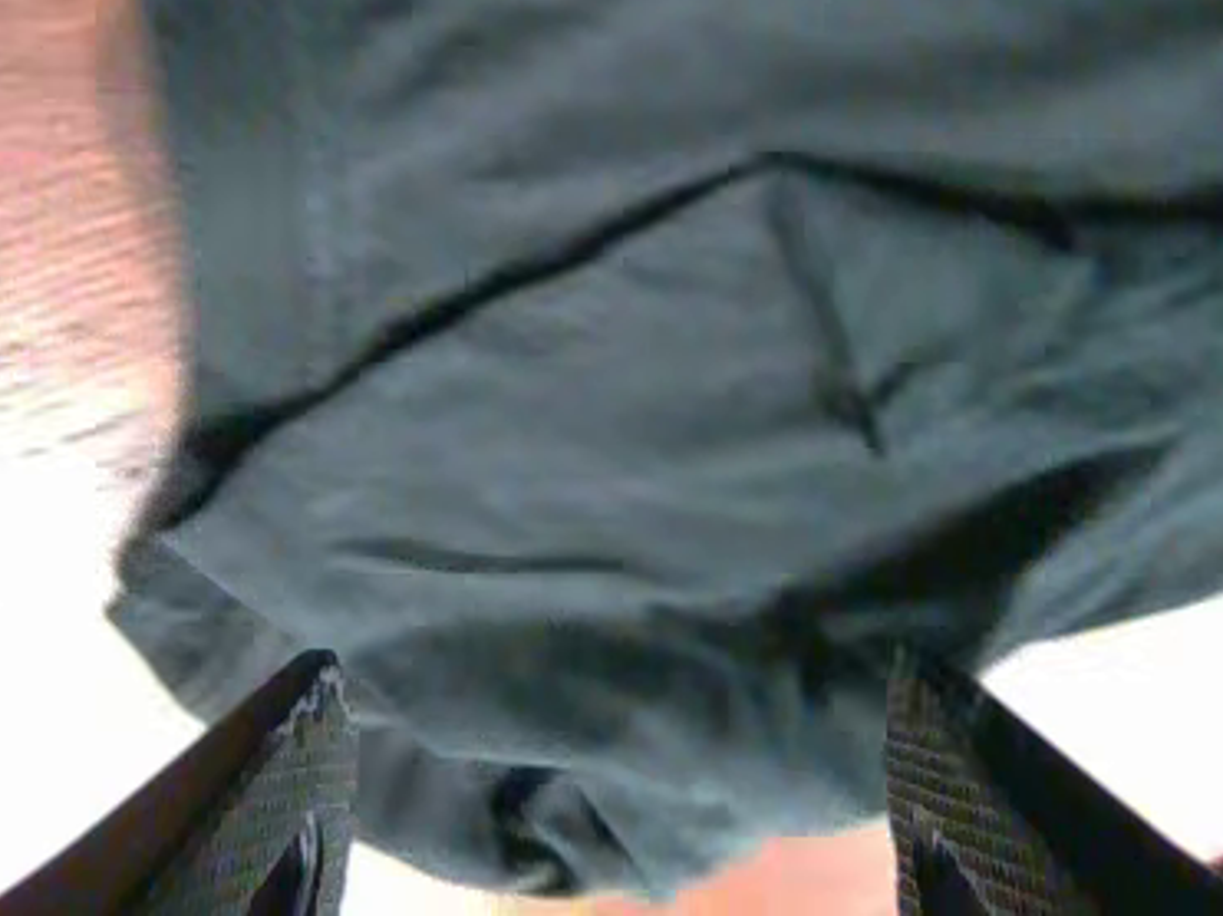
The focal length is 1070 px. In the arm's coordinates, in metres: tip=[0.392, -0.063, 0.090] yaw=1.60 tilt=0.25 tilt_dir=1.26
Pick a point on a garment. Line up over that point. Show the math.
Garment: at (921, 156)
Going straight down, the gripper lands at: (480, 226)
Error right in the image ≈ 0.079 m
Error up in the image ≈ 0.006 m
Image right, in the arm's axes = (cos(yaw), sin(yaw)) = (cos(1.60), sin(1.60)) = (-0.029, 1.000)
Image up, in the arm's axes = (-sin(yaw), cos(yaw)) = (-1.000, -0.029)
Move = error right × image right + error up × image up = 0.079 × (-0.029, 1.000) + 0.006 × (-1.000, -0.029) = (-0.008, 0.079) m
New position = tip + move = (0.392, -0.063) + (-0.008, 0.079) = (0.384, 0.016) m
Length of the move = √((-0.008)² + 0.079²) = 0.079 m
Lined up before the move (within 0.02 m)? 0.079 ≥ 0.02, so no
